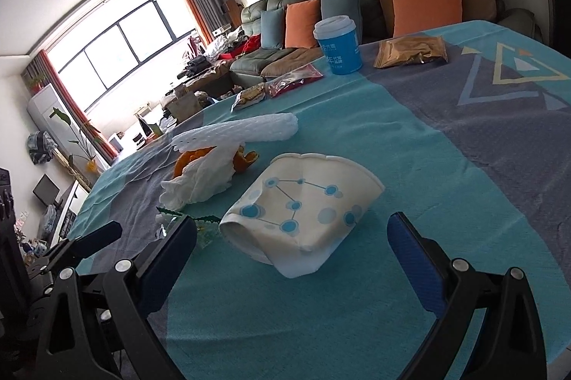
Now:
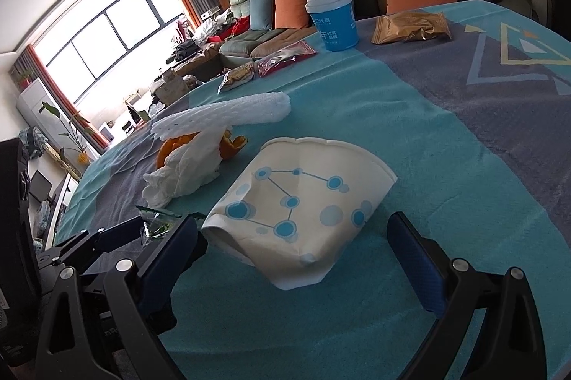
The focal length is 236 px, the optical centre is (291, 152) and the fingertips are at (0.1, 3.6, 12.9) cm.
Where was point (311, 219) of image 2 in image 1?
[310, 219]
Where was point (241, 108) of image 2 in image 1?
[253, 127]
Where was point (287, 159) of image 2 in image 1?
[292, 171]
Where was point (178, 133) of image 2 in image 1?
[196, 146]
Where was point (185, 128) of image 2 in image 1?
[202, 142]
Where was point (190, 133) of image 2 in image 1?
[207, 147]
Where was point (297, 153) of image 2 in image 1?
[301, 166]
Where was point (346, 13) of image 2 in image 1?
[351, 40]
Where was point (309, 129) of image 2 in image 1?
[312, 146]
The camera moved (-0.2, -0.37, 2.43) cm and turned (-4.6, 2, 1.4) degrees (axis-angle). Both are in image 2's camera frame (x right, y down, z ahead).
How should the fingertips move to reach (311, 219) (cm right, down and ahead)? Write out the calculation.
Same point in image 1: (310, 219)
Lens distortion: small
Corrected for the turn = (310, 219) rotated by (4.6, -2, -1.4) degrees = (303, 198)
Shift in y = 198 - 219 = -21 px
Pixels from centre = 198 - 152 = 46 px
Depth = (focal length × move down - pixels from centre × move ahead) / shift = (236 × (-0.37) - 46 × 2.43) / (-21) = (-87.32 - 111.78) / (-21) = -199.1 / (-21) = 9.5 cm
Right of the camera = (x - centre x) × depth / focal length = (311 - 291) × 9.5 / 236 = 0.8 cm
Down from the camera = (y - centre y) × depth / focal length = (219 - 152) × 9.5 / 236 = 2.7 cm
From the fingertips = (right, down, depth) - fingertips = (0.8, 2.7, 9.5) - (0.1, 3.6, 12.9) = (0.7, -0.9, -3.4) cm
Would closing now pinch that exact spot? maybe
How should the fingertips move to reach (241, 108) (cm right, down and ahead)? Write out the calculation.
Same point in image 1: (253, 127)
Lens distortion: small
Corrected for the turn = (253, 127) rotated by (4.6, -2, -1.4) degrees = (243, 108)
Shift in x = 243 - 241 = 2 px, too small to triangulate
Depth ≈ 17.7 cm
Right of the camera ≈ -3.9 cm
Down from the camera ≈ -3.4 cm
From the fingertips = (right, down, depth) - fingertips = (-3.9, -3.4, 17.7) - (0.1, 3.6, 12.9) = (-4.0, -7.0, 4.8) cm
Would closing now pinch that exact spot? no
